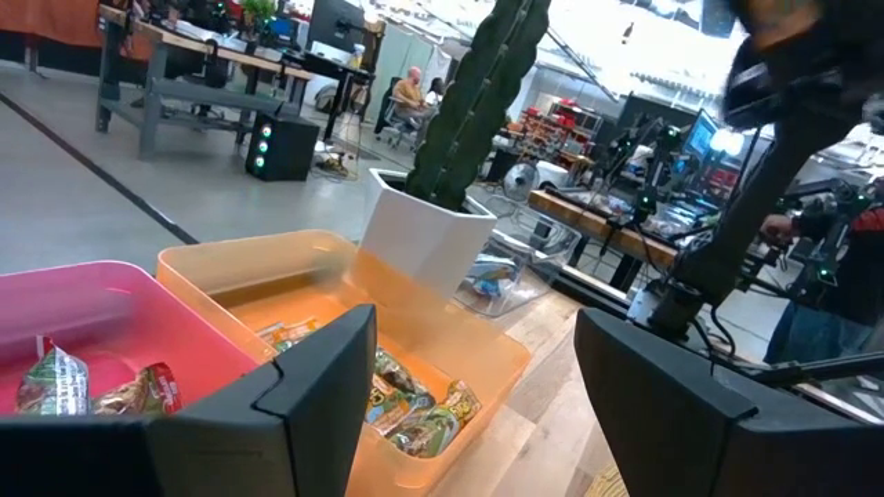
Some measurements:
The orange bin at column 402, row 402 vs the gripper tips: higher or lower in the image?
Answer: Lower
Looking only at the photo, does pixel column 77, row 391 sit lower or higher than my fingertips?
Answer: Lower
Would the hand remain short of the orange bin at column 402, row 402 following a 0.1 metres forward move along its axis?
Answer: Yes
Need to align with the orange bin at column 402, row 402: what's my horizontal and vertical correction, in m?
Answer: Left 0.043 metres, down 0.167 metres
